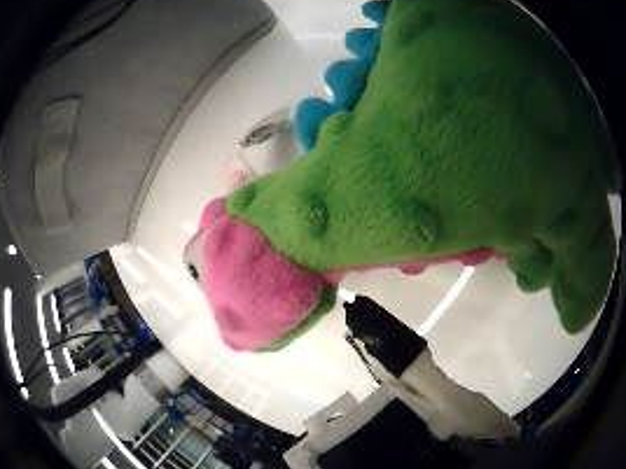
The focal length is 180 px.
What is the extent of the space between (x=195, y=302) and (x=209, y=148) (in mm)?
150

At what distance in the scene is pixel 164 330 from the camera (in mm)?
228

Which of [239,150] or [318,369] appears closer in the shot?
[239,150]

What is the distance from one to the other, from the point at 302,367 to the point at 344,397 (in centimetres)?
5.6

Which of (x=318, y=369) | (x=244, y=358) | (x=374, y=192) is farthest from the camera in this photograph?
(x=244, y=358)

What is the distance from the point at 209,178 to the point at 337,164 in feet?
0.34

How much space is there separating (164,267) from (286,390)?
19.6cm

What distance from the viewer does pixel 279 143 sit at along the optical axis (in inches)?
3.40

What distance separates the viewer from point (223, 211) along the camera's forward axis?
0.163 feet

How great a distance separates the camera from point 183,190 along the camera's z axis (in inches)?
4.62

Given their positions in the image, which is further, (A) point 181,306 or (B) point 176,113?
(A) point 181,306

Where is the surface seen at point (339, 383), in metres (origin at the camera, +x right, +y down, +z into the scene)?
(0.025, 0.130, 0.123)

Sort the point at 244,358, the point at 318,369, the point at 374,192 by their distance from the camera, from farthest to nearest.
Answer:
the point at 244,358 → the point at 318,369 → the point at 374,192

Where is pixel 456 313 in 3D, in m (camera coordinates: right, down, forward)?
(0.085, 0.046, 0.080)

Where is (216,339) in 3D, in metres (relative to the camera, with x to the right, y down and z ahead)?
(-0.109, 0.119, 0.162)

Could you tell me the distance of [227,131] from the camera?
9.4 centimetres

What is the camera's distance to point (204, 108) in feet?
0.31

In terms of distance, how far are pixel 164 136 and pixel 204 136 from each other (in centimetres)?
4.3

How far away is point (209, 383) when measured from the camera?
24.1 cm

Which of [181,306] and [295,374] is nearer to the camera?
[295,374]

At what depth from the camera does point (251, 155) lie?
0.305 ft

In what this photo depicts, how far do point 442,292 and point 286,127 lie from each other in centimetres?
12.1

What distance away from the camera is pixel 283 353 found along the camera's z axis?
0.13m
